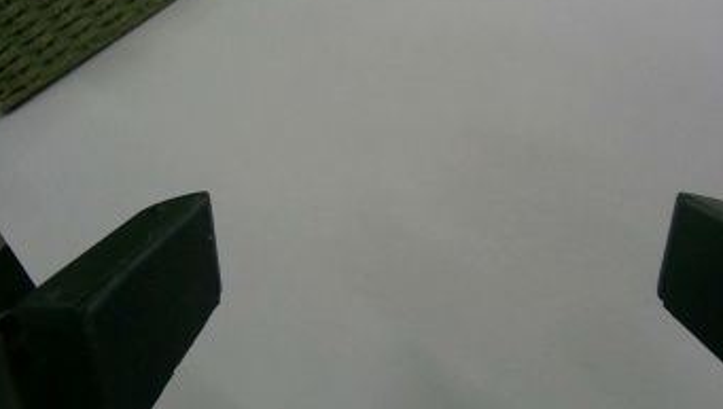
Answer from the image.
- Need the farther of point x=683, y=403 and point x=550, y=136 from the camera.
- point x=550, y=136
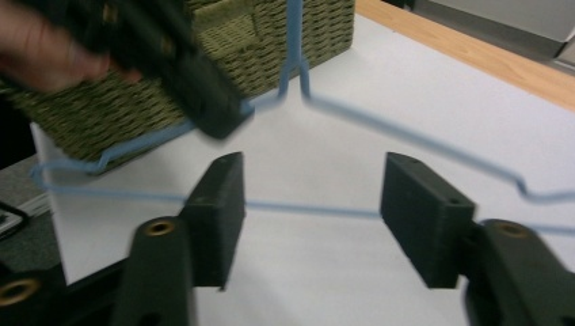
- Need the farther of point x=164, y=120 and point x=482, y=188 from the camera.
- point x=164, y=120
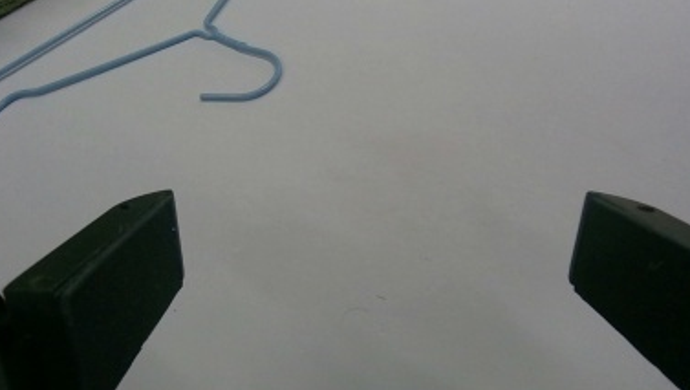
- Need the farther of point x=127, y=107 and point x=599, y=323 from the camera.
- point x=127, y=107
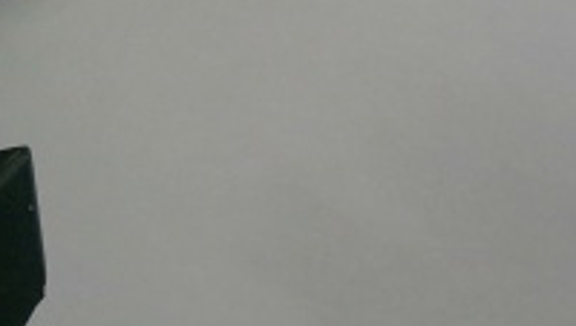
- Need the farther of point x=557, y=194 and point x=468, y=64 from the camera.
- point x=468, y=64
